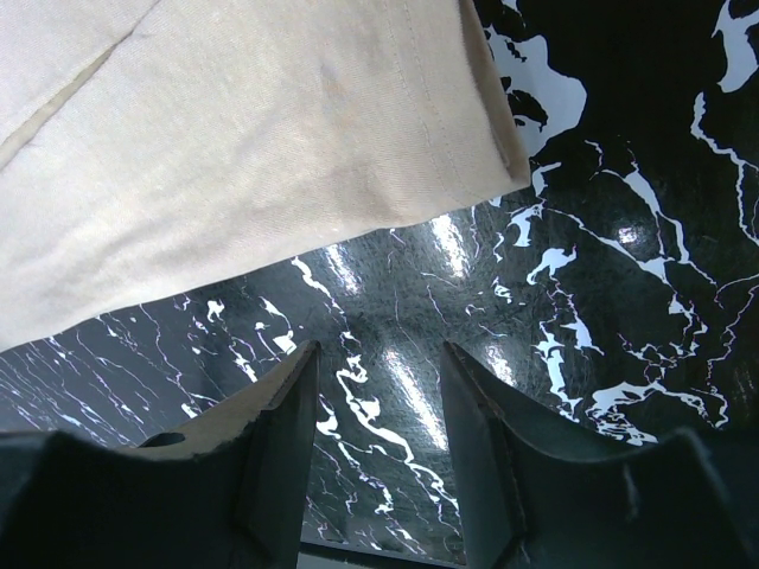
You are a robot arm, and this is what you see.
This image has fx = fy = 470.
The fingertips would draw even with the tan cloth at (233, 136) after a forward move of 0.084 meters.
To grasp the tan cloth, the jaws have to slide left.
